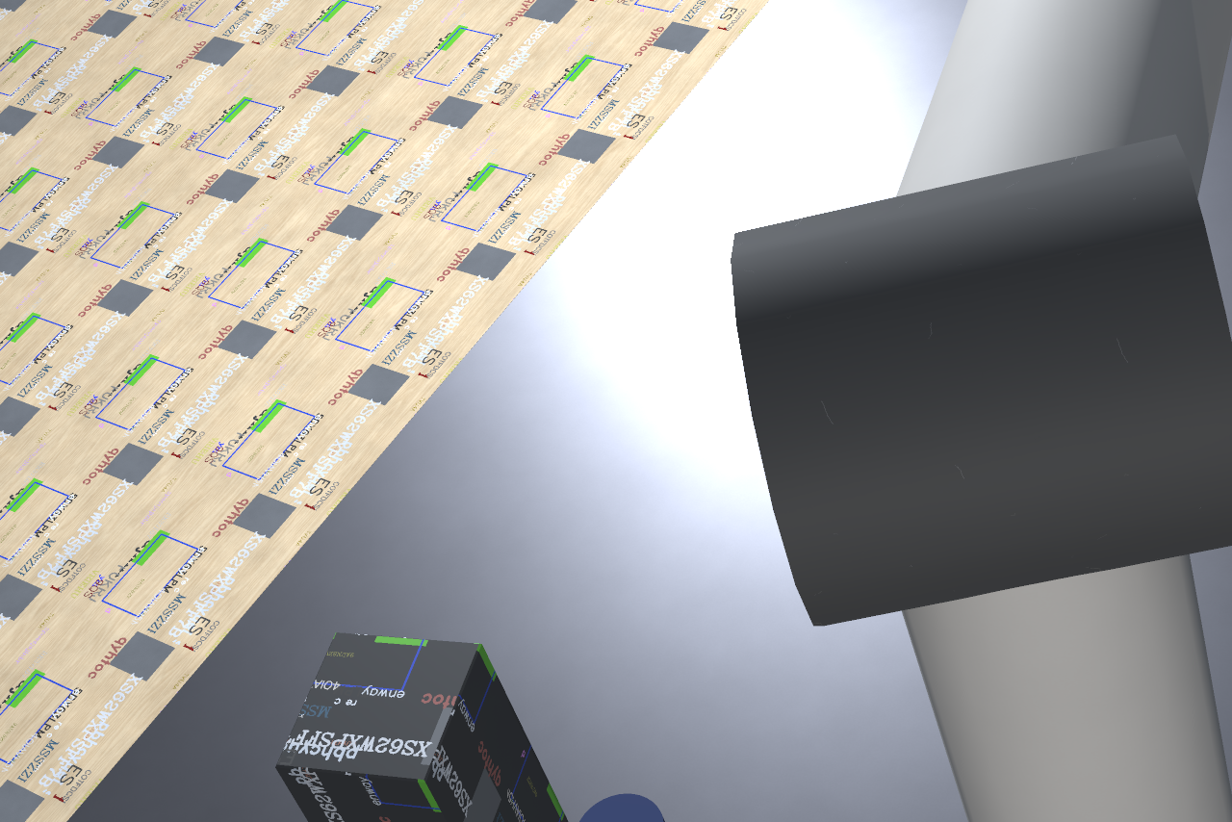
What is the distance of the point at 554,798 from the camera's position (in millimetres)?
1135

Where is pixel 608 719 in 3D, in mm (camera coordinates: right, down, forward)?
(-4, 151, 1292)

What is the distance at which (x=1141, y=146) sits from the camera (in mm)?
646

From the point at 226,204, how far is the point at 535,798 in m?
1.993

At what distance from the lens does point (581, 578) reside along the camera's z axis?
136.1 cm

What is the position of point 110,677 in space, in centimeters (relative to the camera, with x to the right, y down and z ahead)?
(-49.0, 25.8, 255.3)

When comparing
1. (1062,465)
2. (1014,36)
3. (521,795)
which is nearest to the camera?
(1062,465)

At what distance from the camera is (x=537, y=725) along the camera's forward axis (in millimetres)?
1302

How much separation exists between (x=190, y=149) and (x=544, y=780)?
6.895 feet

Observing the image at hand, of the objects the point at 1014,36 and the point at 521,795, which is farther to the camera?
the point at 521,795

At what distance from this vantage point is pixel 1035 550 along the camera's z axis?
2.073 ft

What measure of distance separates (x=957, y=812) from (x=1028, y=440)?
61.5 cm

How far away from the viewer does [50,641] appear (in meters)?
2.609

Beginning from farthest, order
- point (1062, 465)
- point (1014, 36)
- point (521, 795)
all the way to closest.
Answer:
point (521, 795) > point (1014, 36) > point (1062, 465)

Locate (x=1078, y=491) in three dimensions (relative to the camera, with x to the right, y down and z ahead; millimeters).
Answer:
(109, 19, 619)

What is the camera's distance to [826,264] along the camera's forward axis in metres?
0.635

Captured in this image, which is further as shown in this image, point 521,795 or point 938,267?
point 521,795

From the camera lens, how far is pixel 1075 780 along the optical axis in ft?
2.383

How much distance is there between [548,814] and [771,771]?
6.07 inches

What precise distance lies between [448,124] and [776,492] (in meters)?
2.428

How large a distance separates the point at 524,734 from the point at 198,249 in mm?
1952

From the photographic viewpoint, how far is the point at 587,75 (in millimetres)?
3008

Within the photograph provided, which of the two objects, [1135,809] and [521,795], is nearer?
[1135,809]
